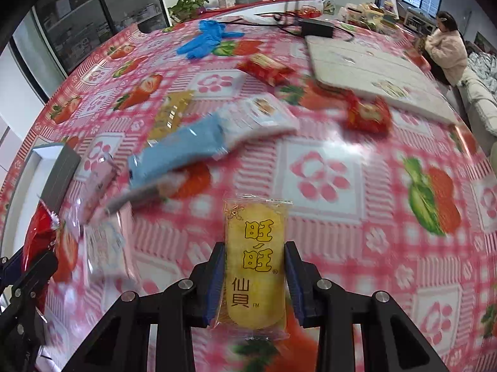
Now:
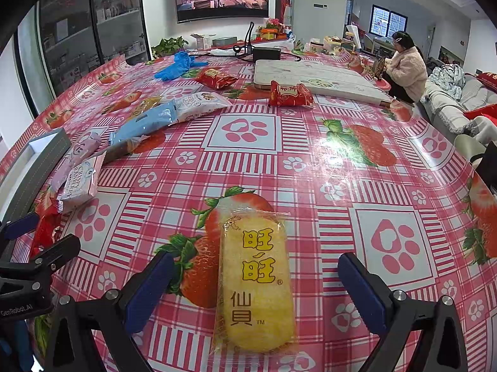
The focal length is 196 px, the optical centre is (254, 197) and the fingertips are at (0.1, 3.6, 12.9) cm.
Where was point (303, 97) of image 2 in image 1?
[385, 123]
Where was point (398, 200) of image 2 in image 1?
[451, 278]
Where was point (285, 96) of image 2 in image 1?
[367, 121]
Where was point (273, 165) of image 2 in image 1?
[358, 243]
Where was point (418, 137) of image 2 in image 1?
[480, 183]
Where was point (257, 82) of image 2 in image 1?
[321, 79]
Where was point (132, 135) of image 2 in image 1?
[163, 171]
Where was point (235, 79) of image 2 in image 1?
[292, 70]
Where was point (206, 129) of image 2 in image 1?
[270, 168]
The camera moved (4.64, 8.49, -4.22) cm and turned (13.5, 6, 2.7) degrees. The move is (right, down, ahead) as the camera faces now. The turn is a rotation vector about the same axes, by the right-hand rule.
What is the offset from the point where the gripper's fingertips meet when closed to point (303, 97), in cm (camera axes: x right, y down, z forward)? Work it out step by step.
Match in image 1: (385, 123)
Lens distortion: noticeable, but triangulation still works here
Corrected for the turn = (385, 123) rotated by (-13.5, -6, -2.7) degrees = (349, 170)
Shift in y = 170 - 97 = 73 px
Pixels from centre = 170 - 197 = -27 px
Depth = (focal length * move down - pixels from centre * move ahead) / shift = (196 * 8.49 - (-27) * (-4.22)) / 73 = (1664.04 - 113.94) / 73 = 1550.1 / 73 = 21.2 cm
Right of the camera ≈ 5.9 cm
Down from the camera ≈ -12.2 cm
Offset = (right, down, depth) - fingertips = (5.9, -12.2, 21.2) - (0.1, 3.6, 12.9) = (5.8, -15.8, 8.3) cm
Between the fingers? no
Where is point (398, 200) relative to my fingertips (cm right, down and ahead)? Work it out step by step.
Match in image 1: (451, 278)
Lens distortion: too large to triangulate
Estimated depth ≈ 13.6 cm
Right of the camera ≈ 12.4 cm
Down from the camera ≈ 0.3 cm
Offset = (right, down, depth) - fingertips = (12.4, 0.3, 13.6) - (0.1, 3.6, 12.9) = (12.3, -3.3, 0.7) cm
Between the fingers? no
